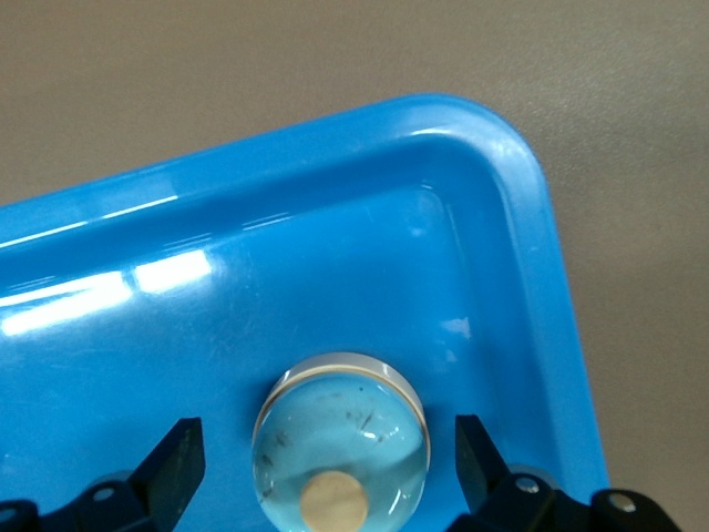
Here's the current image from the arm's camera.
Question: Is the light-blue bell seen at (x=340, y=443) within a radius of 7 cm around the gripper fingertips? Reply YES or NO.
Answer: YES.

